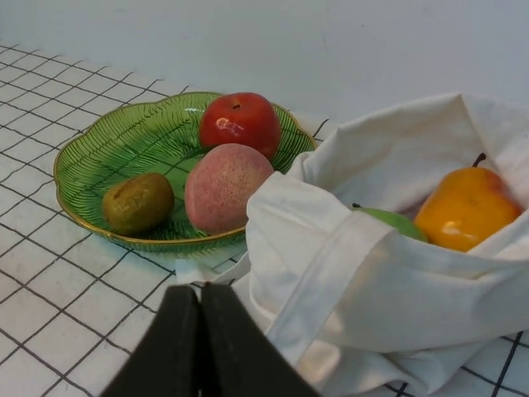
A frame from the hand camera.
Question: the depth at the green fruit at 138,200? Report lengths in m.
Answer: 0.497 m

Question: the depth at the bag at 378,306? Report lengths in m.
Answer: 0.335 m

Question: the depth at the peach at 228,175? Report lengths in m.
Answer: 0.462 m

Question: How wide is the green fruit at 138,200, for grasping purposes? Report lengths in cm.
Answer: 6.4 cm

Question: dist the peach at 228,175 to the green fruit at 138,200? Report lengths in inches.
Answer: 3.4 in

